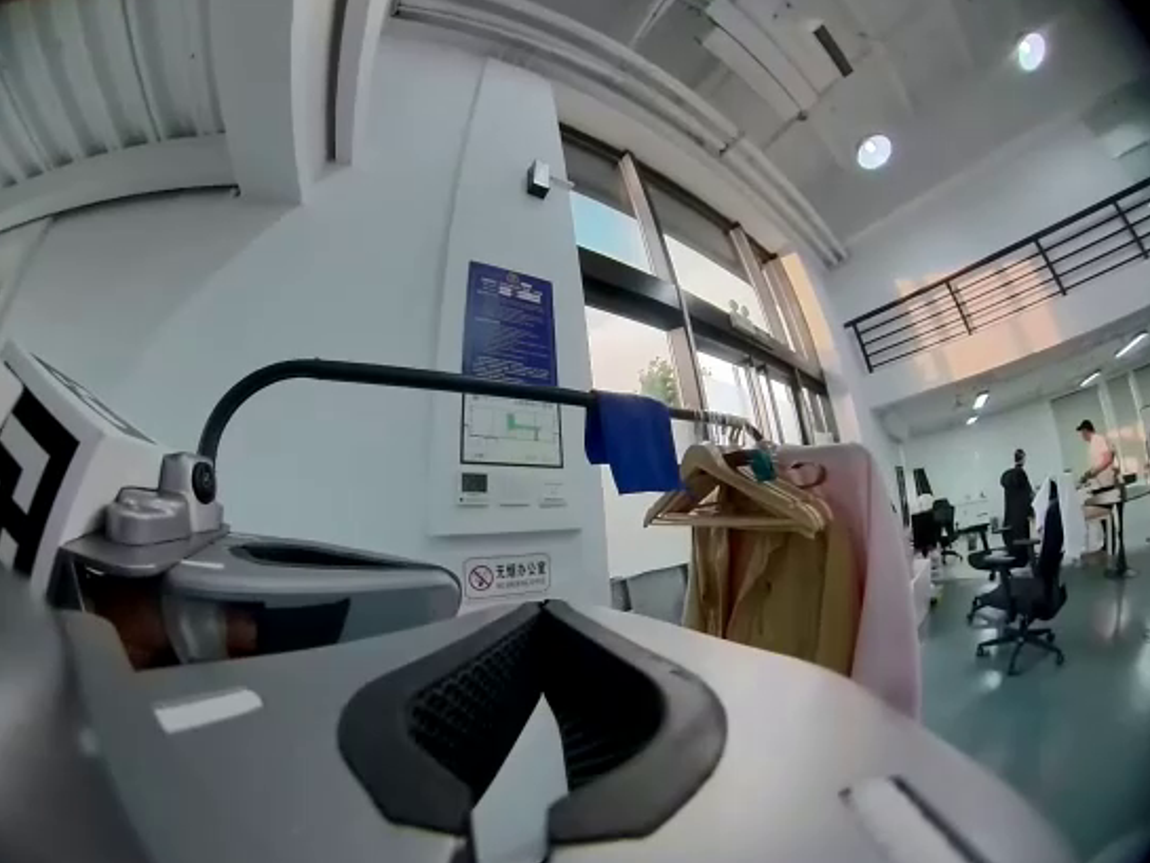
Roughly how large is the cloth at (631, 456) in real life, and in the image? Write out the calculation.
Actual span ≈ 15.6 cm
Endpoints: (631, 395), (631, 492)
Span in pixels = 492 - 395 = 97 px
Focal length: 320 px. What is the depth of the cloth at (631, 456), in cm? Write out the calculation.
Depth = focal length * actual span / span in pixels = 320 * 15.6 / 97 = 51.5 cm
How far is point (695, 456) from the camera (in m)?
0.574
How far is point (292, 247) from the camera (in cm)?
72.3
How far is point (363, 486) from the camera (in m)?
0.708
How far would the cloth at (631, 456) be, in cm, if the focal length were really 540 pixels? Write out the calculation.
Depth = focal length * actual span / span in pixels = 540 * 15.6 / 97 = 86.8 cm
